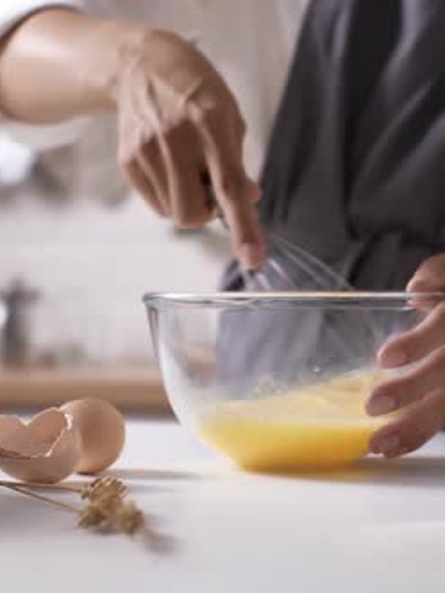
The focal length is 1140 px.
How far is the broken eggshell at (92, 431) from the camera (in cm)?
74.4
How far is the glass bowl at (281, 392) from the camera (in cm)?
74.8
